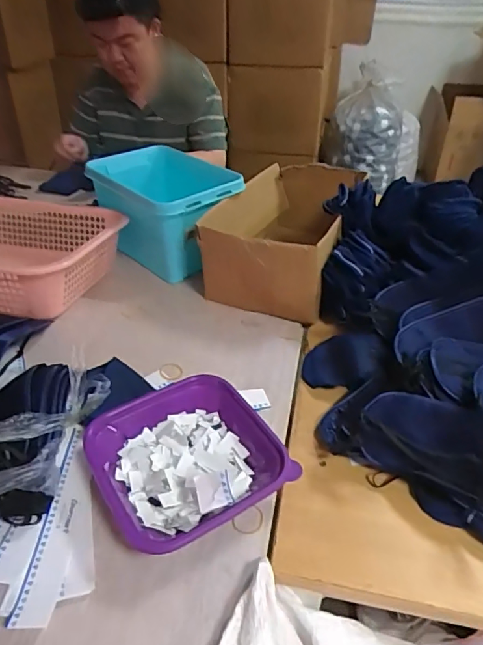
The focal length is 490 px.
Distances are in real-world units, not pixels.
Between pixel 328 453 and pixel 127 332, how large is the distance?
35.9 centimetres

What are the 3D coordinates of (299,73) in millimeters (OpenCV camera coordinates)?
(274, -1181, 2315)

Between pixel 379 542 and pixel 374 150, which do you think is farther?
pixel 374 150

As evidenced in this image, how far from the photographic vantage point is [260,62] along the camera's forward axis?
2.363 metres

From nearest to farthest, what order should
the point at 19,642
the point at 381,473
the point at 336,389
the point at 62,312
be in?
the point at 19,642
the point at 381,473
the point at 336,389
the point at 62,312

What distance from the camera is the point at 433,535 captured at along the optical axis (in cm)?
49.5

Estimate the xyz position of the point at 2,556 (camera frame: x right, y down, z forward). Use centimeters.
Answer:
(-22.5, 22.1, 46.2)

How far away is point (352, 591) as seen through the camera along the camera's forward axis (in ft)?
1.482

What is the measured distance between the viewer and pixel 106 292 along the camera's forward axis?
826 millimetres

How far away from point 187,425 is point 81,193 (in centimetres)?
81.3

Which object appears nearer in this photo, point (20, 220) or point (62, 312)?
point (62, 312)

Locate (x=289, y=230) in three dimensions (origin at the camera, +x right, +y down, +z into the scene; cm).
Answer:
(10.1, -19.5, 103.0)

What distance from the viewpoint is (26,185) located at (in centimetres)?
123.1

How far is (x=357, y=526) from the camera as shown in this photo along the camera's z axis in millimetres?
503

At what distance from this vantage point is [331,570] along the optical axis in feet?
1.515

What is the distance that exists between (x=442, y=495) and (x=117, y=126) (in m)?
1.346

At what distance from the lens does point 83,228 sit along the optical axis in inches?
36.55

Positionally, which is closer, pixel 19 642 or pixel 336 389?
pixel 19 642

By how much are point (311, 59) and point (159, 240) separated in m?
1.781

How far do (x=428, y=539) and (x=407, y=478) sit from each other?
0.065m

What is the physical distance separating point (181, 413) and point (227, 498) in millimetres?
155

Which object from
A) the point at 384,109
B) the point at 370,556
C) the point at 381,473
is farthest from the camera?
the point at 384,109

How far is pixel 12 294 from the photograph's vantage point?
70.9 centimetres
